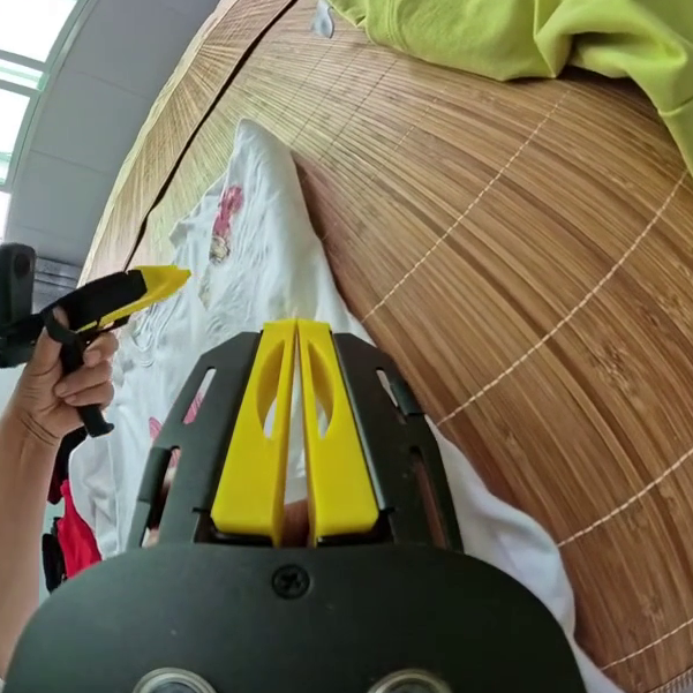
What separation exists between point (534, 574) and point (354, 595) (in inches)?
3.69

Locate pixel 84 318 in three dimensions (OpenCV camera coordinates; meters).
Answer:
(-0.184, -0.019, 0.178)

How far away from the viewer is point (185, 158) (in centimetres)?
44.4

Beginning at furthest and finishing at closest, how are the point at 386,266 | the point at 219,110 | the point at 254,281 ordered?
1. the point at 219,110
2. the point at 254,281
3. the point at 386,266

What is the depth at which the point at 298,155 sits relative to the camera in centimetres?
24.0

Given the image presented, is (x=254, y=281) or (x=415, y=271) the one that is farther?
(x=254, y=281)

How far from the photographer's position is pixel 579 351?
10.9cm

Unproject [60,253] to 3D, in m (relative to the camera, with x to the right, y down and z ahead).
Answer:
(-1.766, -0.592, 1.437)

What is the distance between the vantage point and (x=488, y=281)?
5.38 inches

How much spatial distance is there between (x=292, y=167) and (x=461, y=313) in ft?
0.570

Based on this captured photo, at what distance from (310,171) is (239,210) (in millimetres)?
72

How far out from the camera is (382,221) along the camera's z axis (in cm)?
17.9

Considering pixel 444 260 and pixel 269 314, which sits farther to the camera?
pixel 269 314

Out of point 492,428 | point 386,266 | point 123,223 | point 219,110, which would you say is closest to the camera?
point 492,428

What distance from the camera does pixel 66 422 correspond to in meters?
0.194

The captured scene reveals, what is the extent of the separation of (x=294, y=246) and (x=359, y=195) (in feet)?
0.175

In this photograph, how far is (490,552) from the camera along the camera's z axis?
0.356 feet

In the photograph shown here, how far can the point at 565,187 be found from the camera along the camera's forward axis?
0.115 metres

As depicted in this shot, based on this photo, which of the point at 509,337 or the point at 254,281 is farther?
the point at 254,281

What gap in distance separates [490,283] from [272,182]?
17.2 centimetres

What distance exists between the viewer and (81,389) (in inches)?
7.57

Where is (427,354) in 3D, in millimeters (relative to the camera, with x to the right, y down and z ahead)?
(39, 4, 152)

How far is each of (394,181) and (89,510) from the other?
639 mm
